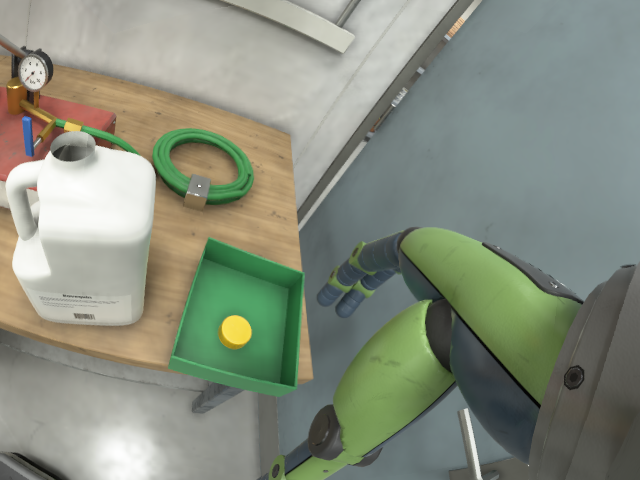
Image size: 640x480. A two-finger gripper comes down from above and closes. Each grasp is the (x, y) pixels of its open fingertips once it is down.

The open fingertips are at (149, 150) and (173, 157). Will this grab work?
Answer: Yes

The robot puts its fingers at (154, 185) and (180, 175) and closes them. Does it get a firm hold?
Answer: Yes

